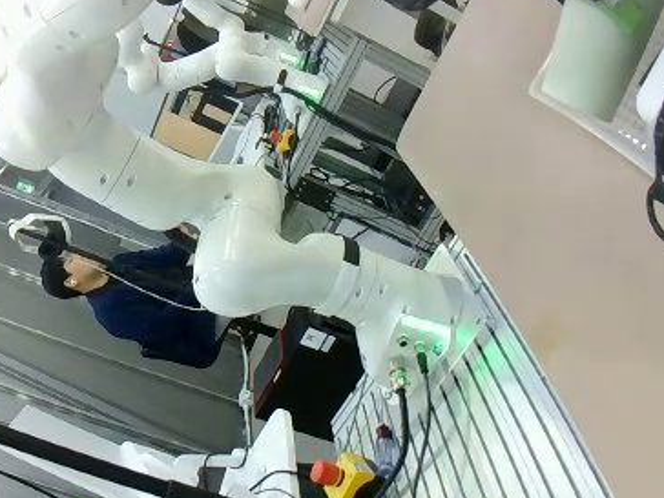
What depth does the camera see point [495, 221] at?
about 0.838 m
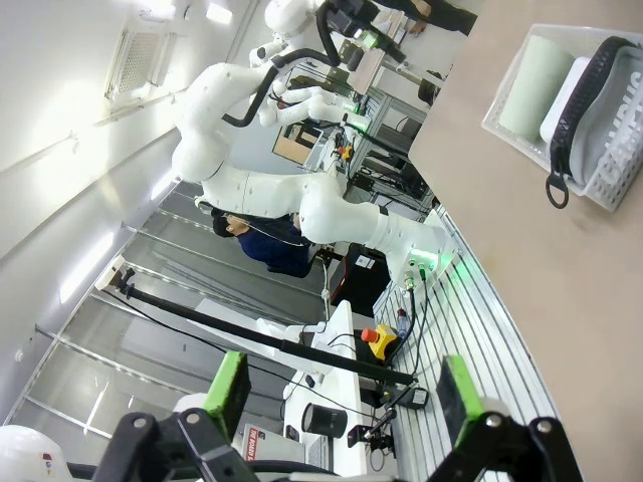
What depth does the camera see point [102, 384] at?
about 2.885 m
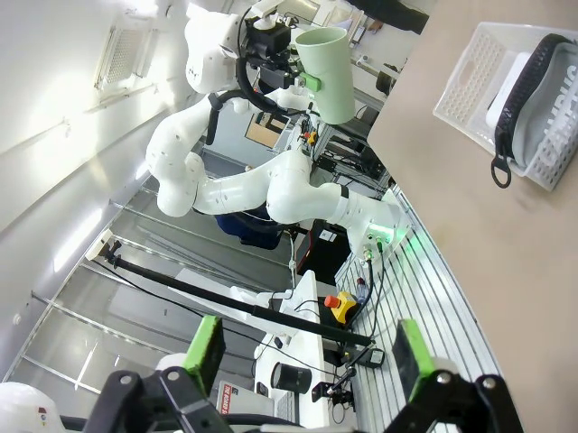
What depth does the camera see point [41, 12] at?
about 1.686 m
